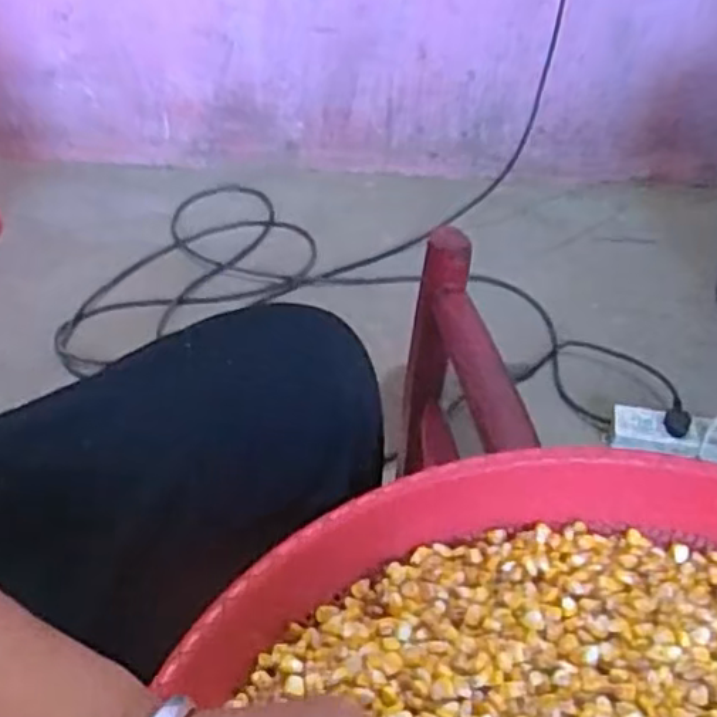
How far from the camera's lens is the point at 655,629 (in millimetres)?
417

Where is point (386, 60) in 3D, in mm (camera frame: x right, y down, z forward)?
(44, -448, 1358)

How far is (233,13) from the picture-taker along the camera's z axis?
133.7 centimetres

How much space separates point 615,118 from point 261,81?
58.0cm

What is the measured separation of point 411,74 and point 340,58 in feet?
0.366

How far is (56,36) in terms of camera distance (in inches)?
53.43

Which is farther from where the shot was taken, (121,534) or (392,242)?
(392,242)

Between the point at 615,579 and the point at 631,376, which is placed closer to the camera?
the point at 615,579

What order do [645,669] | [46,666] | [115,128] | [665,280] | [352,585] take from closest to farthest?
[46,666] < [645,669] < [352,585] < [665,280] < [115,128]

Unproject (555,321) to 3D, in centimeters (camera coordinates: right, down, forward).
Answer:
(29.3, -5.1, 126.8)

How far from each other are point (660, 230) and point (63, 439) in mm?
1213

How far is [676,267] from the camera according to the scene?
4.379ft

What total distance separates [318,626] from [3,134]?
1.292 metres

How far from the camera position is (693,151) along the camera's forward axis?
4.831 ft

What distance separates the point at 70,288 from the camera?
1294 millimetres

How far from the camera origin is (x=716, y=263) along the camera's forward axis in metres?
1.334

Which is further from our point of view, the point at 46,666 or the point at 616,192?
the point at 616,192

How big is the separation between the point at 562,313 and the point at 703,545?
0.829 meters

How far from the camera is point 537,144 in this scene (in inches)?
57.01

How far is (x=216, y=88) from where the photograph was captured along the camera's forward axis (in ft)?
4.639

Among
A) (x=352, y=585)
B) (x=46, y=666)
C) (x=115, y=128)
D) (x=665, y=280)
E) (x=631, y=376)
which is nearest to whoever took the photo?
(x=46, y=666)

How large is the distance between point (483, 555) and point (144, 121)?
1.181 metres

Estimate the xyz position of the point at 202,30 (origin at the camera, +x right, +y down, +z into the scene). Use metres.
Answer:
(-0.235, -0.488, 1.356)
